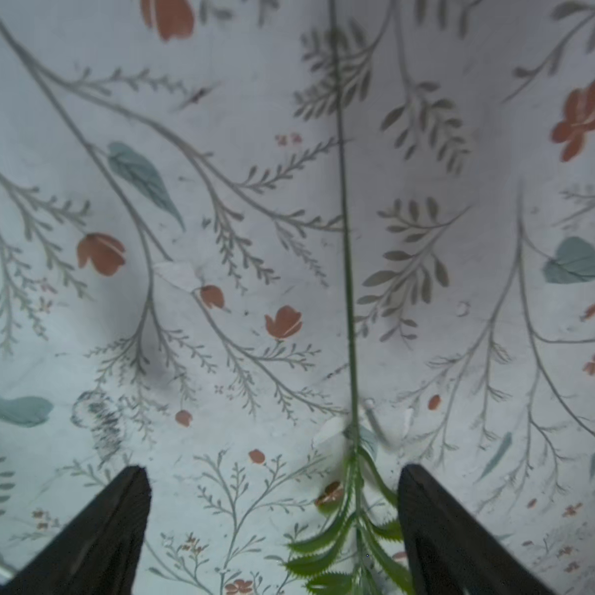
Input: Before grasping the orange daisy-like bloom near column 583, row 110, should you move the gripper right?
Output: yes
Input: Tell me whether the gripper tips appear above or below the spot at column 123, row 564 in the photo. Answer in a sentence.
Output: The gripper tips appear above the spot at column 123, row 564 in the photo.
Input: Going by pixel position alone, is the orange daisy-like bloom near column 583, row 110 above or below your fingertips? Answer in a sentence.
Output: The orange daisy-like bloom near column 583, row 110 appears above the fingertips in the image.
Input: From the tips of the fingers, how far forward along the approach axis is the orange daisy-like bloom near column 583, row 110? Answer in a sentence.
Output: Moving straight along its axis, the tool tip reaches the level of the orange daisy-like bloom near column 583, row 110 after 4.9 centimeters.
